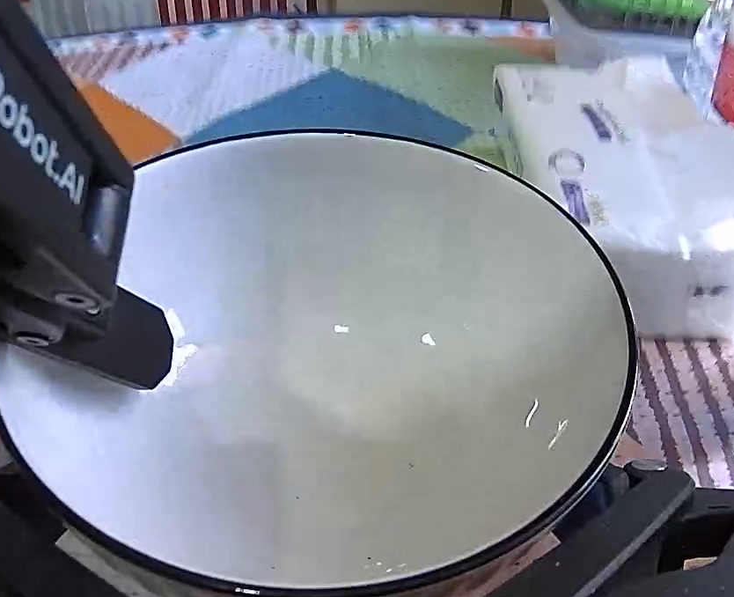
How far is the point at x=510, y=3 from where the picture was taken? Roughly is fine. 112 cm
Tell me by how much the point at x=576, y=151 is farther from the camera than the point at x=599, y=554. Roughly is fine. 16 cm
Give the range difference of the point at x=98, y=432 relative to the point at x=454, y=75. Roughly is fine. -29 cm
